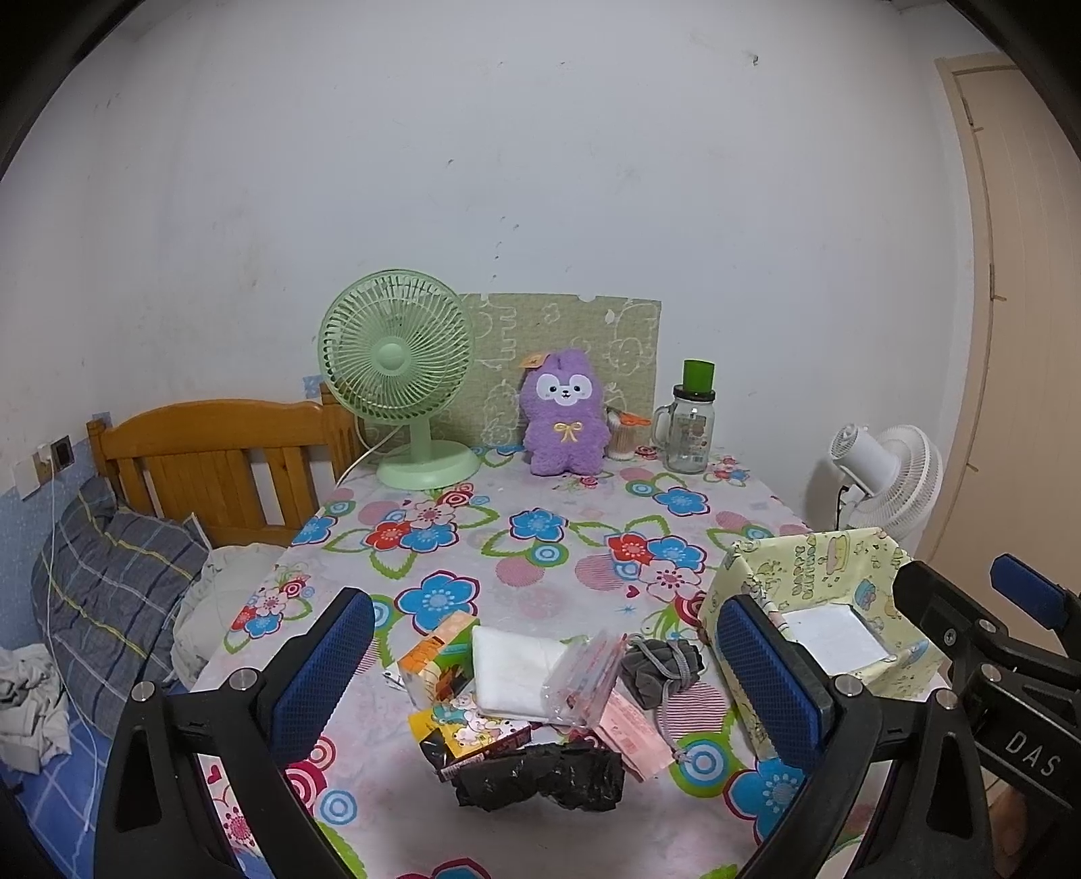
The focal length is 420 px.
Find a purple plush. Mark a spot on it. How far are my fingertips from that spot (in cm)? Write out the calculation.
Where the fingertips would meet: pixel (544, 581), depth ≈ 13.1 cm
Purple plush: pixel (568, 435), depth ≈ 64.9 cm
Forward = object depth - fingertip depth = 64.9 - 13.1 = 51.8 cm
Right of the fingertips ≈ 3.6 cm
Down from the fingertips ≈ -9.3 cm
Distance = √(forward² + right² + down²) = √(51.8² + 3.6² + (-9.3)²) = 52.8 cm
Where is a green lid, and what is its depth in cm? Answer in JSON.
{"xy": [696, 370], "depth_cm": 62.2}
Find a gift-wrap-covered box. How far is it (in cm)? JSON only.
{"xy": [797, 572], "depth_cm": 32.0}
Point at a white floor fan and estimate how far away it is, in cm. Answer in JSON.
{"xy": [895, 468], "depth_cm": 65.1}
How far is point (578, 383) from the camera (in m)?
0.679
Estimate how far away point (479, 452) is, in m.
0.753
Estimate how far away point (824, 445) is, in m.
0.838
